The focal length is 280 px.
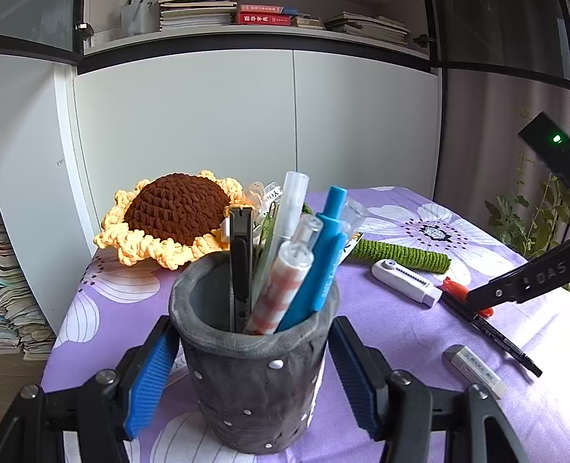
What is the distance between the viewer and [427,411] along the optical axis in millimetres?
59

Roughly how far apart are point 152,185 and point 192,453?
0.283 meters

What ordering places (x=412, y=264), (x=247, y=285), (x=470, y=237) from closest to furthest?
(x=247, y=285) → (x=412, y=264) → (x=470, y=237)

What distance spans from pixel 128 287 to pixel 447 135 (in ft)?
3.372

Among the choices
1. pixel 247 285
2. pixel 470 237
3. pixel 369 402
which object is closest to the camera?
pixel 369 402

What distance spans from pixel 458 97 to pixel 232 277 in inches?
40.04

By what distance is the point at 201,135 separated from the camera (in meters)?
0.594

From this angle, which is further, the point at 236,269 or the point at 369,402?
the point at 236,269

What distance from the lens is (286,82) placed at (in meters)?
0.607

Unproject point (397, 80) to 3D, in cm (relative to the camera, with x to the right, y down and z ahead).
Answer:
(33.5, -44.0, 69.4)

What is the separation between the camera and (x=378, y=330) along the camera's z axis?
21.4 cm

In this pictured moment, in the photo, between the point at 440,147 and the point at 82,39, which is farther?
the point at 440,147

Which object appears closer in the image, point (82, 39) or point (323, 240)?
point (323, 240)

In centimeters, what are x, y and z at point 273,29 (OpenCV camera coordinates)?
(-1.5, -48.4, 55.4)

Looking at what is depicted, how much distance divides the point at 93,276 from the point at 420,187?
0.948m

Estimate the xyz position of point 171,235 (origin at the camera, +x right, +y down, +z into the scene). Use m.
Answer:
(-0.116, 0.003, 0.275)

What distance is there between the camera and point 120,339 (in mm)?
194

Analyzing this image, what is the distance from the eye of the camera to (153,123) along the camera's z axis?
1.787 feet

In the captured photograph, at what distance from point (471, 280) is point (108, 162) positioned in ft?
2.308

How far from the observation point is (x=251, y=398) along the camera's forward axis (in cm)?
9.3

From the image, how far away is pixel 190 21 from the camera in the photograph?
52.0cm

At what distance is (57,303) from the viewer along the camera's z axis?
554 millimetres

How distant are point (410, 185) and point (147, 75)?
32.18 inches
